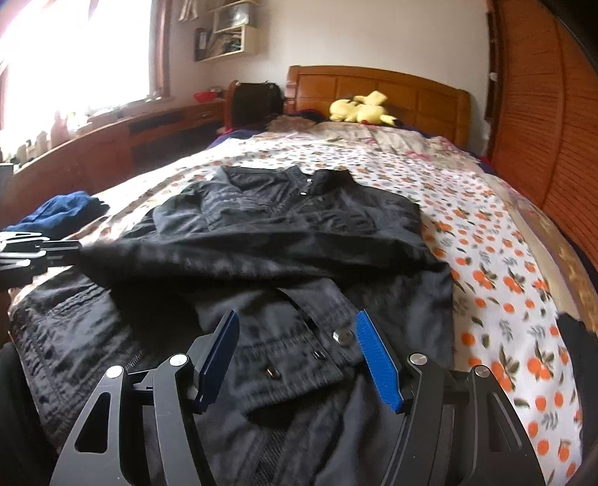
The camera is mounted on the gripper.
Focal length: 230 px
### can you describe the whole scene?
it's a bedroom with a wooden bed covered in a white sheet with an orange fruit print, and a dark jacket is laid out on it. a bright window is on the left above a cluttered wooden surface, and there's a big wooden panel on the right. black gripper fingers with blue pads are at the bottom, and part of another gripper is at the left edge holding onto the jacket.

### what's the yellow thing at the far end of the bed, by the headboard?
a pikachu plush toy

### So how far away from us is the spot at pixel x=272, y=362 in this picture (cm)? Round it. Number only.
16

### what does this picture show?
a black jacket spread out on a bed, with gripper fingers reaching in from the bottom of the view.

